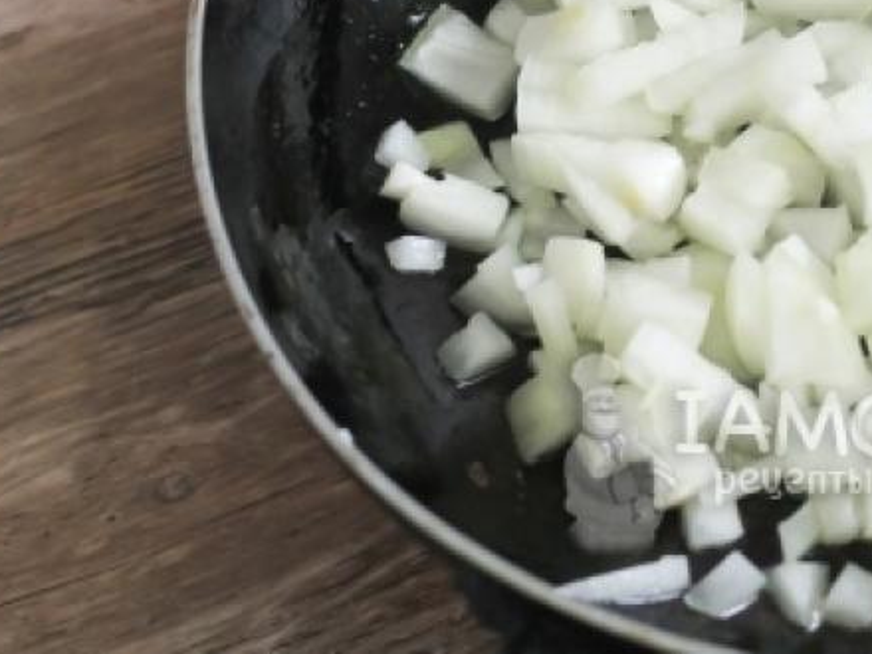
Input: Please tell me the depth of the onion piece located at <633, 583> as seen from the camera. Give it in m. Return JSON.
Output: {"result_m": 0.426}
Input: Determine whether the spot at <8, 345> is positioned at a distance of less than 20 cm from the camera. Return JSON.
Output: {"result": false}
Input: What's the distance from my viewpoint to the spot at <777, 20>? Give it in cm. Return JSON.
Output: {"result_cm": 49.6}
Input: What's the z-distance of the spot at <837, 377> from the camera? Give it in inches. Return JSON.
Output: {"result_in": 17.4}
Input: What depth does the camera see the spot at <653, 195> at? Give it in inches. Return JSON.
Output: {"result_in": 18.2}
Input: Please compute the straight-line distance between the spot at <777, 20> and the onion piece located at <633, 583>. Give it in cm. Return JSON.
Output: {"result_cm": 11.2}
